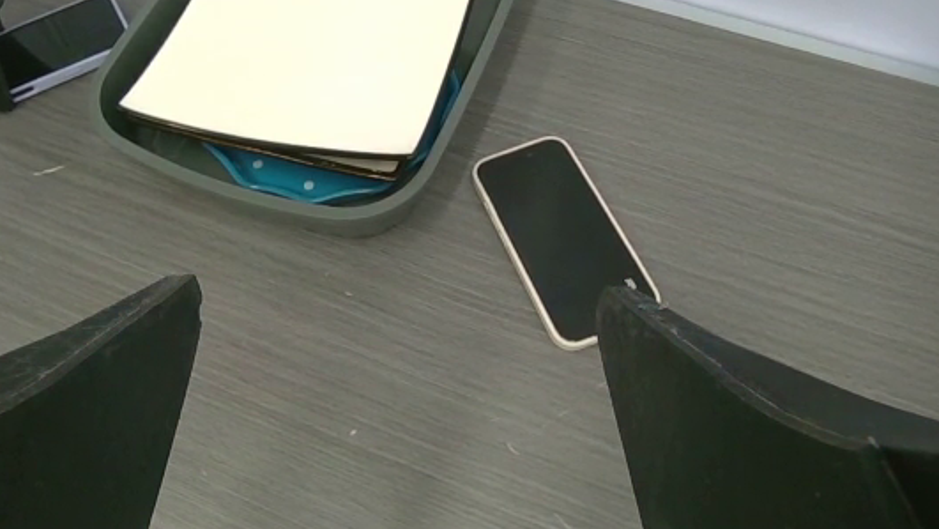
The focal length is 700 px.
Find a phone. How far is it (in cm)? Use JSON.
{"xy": [568, 245], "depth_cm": 46.4}
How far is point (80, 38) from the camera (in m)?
0.573
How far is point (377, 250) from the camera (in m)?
0.478
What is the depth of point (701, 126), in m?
0.519
